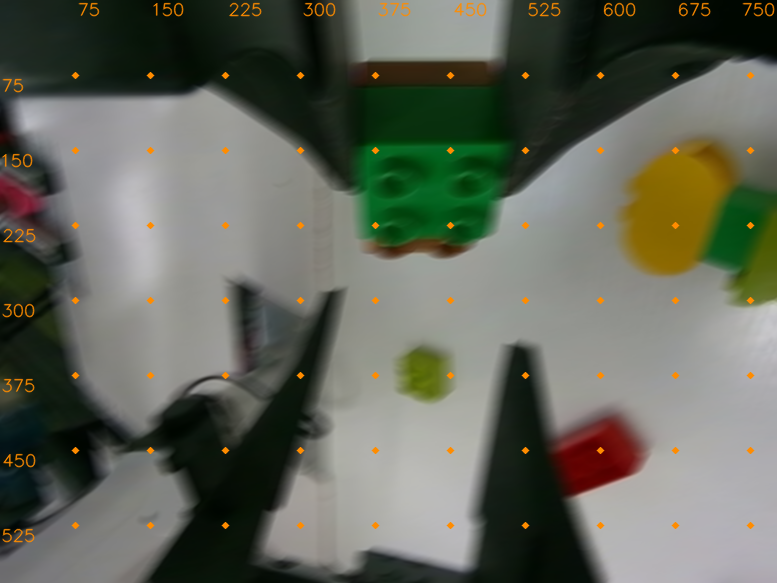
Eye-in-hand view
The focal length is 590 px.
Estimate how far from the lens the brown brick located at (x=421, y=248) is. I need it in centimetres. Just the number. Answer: 15.1
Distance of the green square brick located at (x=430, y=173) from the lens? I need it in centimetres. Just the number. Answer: 12.6
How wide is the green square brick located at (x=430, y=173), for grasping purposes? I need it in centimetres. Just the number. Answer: 3.1
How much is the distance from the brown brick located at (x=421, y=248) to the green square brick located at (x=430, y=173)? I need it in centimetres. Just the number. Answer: 2.9
